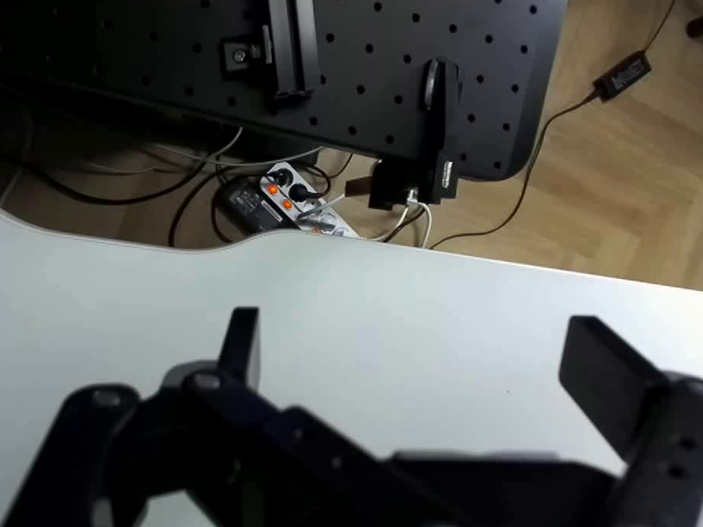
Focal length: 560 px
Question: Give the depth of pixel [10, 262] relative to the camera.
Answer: 39.0 cm

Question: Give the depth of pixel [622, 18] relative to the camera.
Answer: 142.3 cm

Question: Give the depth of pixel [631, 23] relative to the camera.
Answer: 143.0 cm

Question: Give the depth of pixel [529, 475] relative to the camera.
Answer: 9.5 cm

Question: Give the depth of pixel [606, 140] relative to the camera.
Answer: 144.6 cm

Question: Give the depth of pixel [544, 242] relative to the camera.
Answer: 143.3 cm

